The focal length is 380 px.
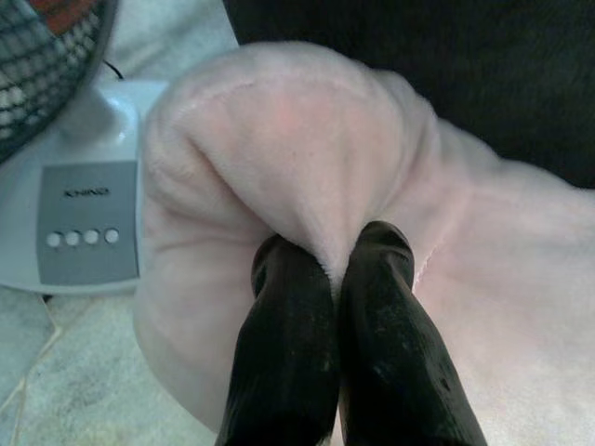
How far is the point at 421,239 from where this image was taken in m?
0.109

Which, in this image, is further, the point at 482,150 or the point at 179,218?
the point at 482,150

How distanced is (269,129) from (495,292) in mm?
81

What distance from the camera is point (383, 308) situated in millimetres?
61

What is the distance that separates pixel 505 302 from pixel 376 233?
5.6cm

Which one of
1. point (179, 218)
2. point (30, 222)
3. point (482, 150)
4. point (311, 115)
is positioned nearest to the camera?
point (311, 115)

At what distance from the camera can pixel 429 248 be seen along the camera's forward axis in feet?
0.360

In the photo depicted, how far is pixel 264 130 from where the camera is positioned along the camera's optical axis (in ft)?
0.240

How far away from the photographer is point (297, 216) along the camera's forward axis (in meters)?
0.072

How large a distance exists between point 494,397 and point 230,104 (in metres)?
0.098

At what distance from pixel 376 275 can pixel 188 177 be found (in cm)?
4.6

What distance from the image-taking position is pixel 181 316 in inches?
4.43

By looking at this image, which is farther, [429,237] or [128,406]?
[128,406]

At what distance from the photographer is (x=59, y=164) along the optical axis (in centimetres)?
36.8

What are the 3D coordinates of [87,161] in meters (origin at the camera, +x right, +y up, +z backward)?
(-0.210, 0.059, -0.372)

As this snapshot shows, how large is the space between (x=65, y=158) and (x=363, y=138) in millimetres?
384

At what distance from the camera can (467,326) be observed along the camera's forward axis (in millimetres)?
104

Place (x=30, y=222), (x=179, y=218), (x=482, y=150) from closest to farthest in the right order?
(x=179, y=218)
(x=482, y=150)
(x=30, y=222)

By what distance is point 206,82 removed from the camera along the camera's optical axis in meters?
0.074

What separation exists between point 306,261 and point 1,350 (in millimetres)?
435

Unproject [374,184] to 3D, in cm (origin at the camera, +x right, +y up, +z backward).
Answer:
(1.7, 0.8, -8.4)

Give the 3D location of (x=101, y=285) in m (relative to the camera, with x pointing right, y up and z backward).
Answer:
(-0.184, -0.061, -0.348)

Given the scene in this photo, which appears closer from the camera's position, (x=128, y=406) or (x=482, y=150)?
(x=482, y=150)
